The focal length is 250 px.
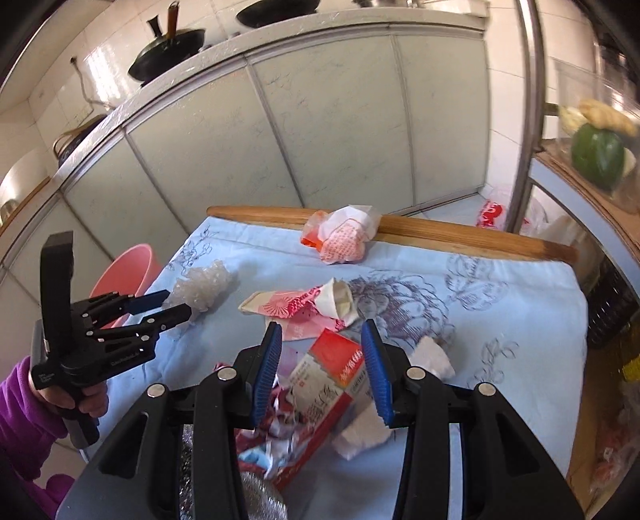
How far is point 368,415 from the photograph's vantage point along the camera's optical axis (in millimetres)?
138

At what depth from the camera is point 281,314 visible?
0.188m

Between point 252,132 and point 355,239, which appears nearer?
point 355,239

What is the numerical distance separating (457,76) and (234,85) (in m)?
0.685

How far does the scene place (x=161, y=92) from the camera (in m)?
0.415

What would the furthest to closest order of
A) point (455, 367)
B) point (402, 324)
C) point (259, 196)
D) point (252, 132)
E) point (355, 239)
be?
point (259, 196)
point (252, 132)
point (355, 239)
point (402, 324)
point (455, 367)

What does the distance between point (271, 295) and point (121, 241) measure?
0.848 m

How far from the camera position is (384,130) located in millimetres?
651

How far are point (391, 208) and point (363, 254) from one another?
0.704 meters

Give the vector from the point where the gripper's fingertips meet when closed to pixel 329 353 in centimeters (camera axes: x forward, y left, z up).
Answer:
(3.5, -0.5, -2.6)

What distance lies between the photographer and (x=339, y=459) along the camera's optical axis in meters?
0.130

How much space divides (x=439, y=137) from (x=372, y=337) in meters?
0.845

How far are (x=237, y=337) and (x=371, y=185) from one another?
70.6 cm

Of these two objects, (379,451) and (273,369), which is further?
(379,451)

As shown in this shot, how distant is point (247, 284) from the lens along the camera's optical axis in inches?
10.18

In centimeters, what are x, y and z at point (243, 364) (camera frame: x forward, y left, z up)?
(8.5, 2.9, -3.8)

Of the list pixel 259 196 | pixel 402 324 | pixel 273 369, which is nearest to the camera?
pixel 273 369

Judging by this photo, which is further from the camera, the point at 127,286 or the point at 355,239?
the point at 127,286

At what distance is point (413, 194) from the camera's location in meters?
0.850

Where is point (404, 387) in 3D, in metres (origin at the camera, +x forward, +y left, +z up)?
(0.072, -0.028, -0.041)

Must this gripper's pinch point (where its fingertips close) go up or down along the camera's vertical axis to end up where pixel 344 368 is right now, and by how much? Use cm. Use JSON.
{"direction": "down", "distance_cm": 3.3}

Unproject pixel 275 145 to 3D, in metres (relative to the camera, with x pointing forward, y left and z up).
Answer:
(0.628, 0.128, 0.334)

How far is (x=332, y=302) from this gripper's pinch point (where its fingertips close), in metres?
0.043

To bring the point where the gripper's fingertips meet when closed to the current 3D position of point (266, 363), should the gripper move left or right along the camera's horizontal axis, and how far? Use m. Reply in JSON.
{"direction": "left", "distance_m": 0.022}

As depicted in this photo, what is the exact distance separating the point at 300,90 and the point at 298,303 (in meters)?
0.593

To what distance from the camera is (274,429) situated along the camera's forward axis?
105mm

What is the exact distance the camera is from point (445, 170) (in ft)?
2.609
